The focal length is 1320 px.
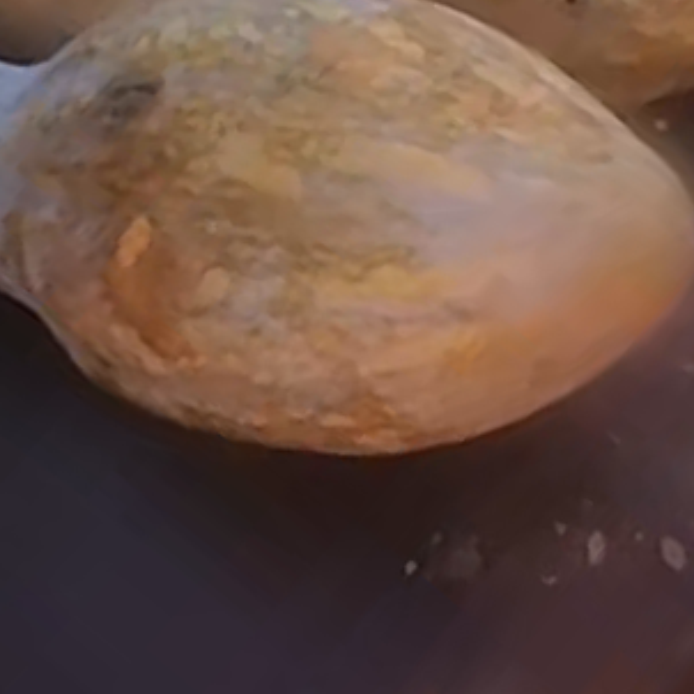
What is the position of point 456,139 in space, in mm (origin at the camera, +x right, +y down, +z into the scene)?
(32, -61, 384)

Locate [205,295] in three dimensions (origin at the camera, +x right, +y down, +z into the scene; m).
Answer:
(-0.042, -0.016, 0.410)

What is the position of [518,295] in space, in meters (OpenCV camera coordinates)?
(0.050, -0.015, 0.385)

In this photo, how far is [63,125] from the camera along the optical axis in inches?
17.15

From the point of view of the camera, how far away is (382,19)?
408 mm

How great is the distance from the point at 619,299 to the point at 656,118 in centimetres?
22.2

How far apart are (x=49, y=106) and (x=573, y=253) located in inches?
7.18

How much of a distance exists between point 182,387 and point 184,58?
0.11 metres

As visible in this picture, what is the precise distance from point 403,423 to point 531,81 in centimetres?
11.5

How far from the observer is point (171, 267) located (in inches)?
16.28

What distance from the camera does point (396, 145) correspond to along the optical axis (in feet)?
1.26

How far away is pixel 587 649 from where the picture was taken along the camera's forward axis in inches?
18.06

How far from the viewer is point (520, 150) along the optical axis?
0.39 m

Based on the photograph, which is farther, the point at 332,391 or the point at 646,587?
the point at 646,587

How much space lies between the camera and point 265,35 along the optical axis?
404 millimetres

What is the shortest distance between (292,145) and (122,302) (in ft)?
0.26

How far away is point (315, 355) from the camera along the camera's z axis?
1.319ft

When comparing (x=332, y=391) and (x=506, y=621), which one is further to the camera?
(x=506, y=621)

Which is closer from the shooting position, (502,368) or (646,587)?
(502,368)

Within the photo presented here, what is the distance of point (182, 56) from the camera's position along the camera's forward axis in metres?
0.41

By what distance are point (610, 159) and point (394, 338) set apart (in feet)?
0.28
